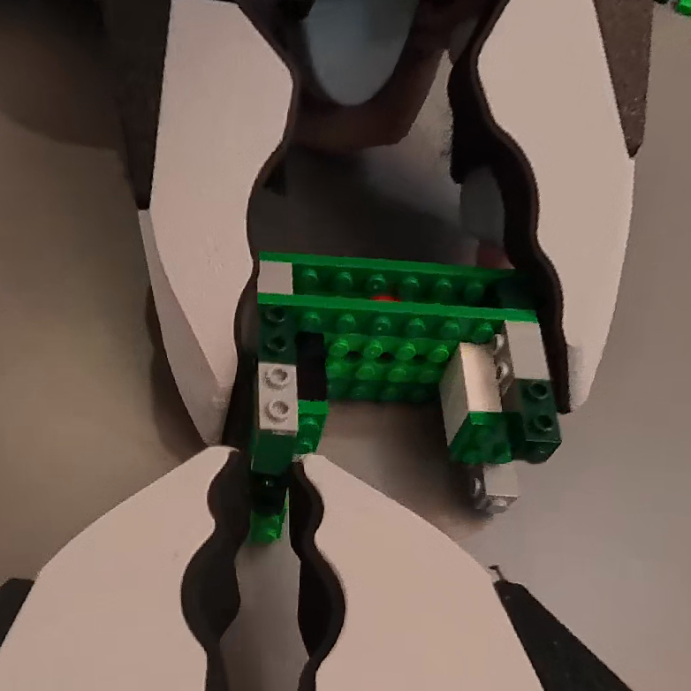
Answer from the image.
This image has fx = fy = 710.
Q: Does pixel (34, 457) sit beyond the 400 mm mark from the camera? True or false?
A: False.
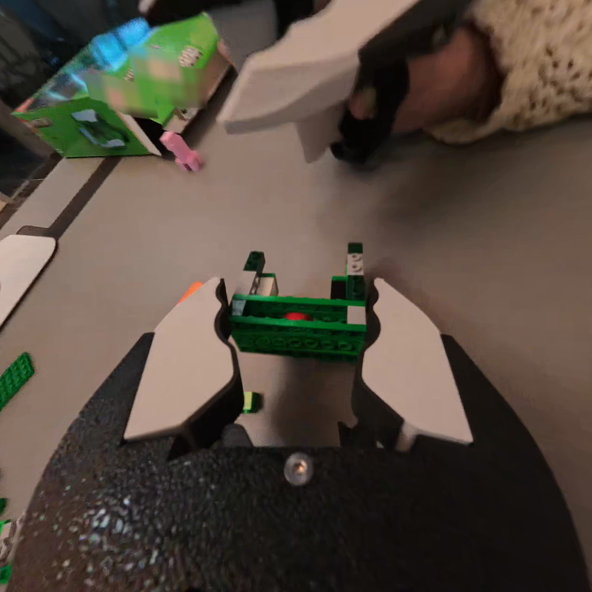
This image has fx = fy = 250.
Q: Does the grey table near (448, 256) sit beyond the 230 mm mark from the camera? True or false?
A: False.
